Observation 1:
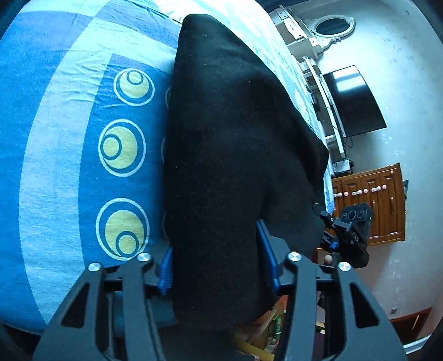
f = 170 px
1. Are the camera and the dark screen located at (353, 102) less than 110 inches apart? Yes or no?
yes
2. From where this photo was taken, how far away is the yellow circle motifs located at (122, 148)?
3.8 inches
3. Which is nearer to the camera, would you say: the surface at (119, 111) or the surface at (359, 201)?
the surface at (119, 111)
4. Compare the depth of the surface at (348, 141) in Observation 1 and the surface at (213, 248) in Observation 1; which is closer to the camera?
the surface at (213, 248) in Observation 1
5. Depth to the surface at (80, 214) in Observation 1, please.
2.8 inches
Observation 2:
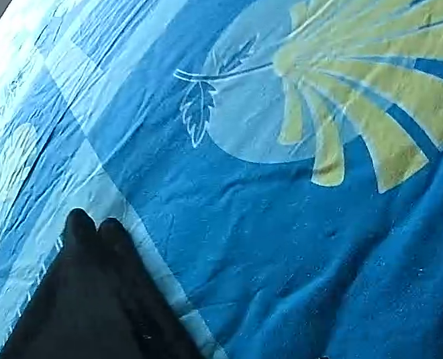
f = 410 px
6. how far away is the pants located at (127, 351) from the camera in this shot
6.7 inches
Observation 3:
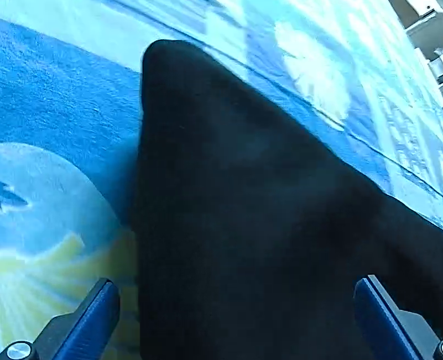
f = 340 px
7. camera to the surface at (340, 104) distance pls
13.7 inches
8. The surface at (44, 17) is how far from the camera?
6.1 inches
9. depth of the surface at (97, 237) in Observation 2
8.4 inches
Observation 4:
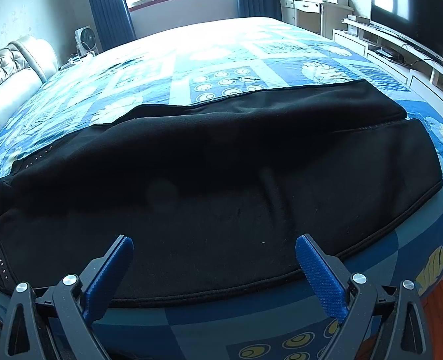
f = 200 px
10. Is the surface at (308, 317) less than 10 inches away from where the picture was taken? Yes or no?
yes
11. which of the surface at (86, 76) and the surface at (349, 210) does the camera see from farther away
the surface at (86, 76)
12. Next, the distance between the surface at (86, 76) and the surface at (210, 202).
37.7 inches
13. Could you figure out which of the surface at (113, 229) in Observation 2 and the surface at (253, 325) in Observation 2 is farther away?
the surface at (113, 229) in Observation 2
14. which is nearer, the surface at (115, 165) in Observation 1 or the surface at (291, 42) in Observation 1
the surface at (115, 165) in Observation 1
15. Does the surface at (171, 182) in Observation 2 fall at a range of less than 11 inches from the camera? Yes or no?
yes
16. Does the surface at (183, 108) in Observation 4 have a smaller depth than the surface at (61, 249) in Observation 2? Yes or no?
no
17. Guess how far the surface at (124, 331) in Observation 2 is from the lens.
6.9 inches
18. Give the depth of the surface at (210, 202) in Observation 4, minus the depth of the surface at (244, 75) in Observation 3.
-1.9 inches
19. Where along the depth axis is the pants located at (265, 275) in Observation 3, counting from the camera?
6.1 inches
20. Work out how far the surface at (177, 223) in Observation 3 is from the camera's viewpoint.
5.5 inches
